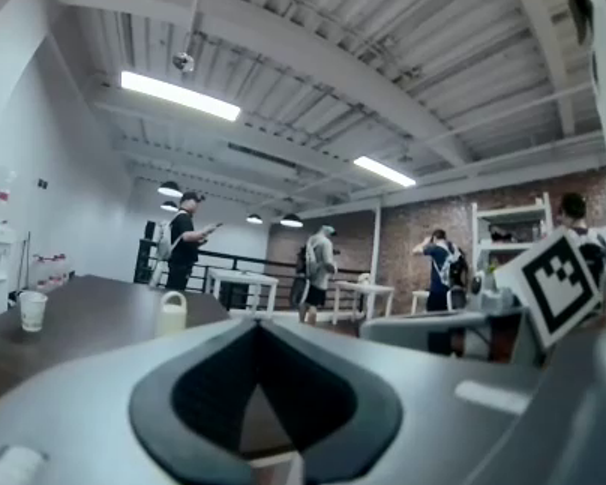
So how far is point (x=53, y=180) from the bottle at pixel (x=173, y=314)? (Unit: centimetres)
304.2
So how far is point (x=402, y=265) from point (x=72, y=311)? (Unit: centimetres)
457.7
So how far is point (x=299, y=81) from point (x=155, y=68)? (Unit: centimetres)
169.3
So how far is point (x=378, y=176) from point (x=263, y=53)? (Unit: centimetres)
350.3
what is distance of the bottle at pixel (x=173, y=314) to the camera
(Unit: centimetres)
36.9
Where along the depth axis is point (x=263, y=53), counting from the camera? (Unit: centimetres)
139.8
